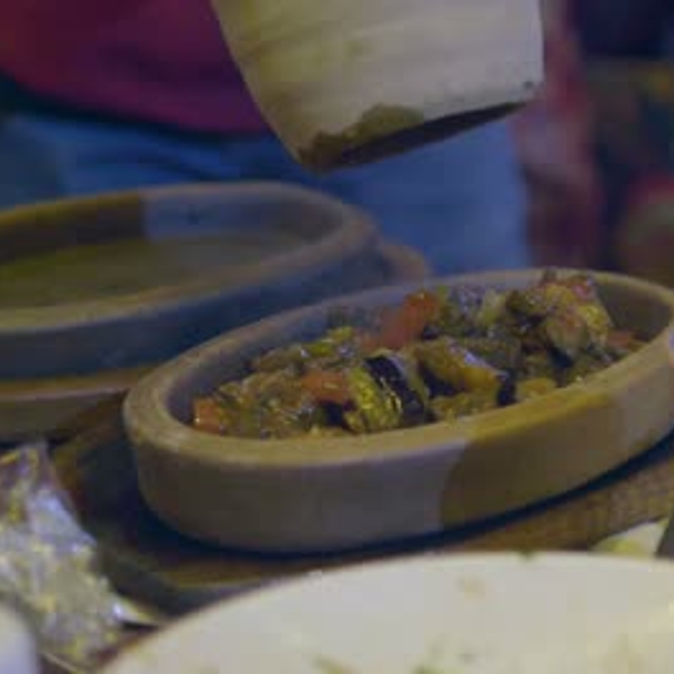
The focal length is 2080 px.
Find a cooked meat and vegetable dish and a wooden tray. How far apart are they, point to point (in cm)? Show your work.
Cooked meat and vegetable dish: at (425, 361), depth ≈ 90.3 cm
Wooden tray: at (233, 573), depth ≈ 83.8 cm
Gap across the image ≈ 11.4 cm
Depth gap = 90.3 - 83.8 = 6.5 cm
Total distance = √(gap across the image² + depth gap²) = √(11.4² + 6.5²) = 13.1 cm
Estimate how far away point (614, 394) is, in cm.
86.1
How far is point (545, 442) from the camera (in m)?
0.843
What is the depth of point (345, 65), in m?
0.835
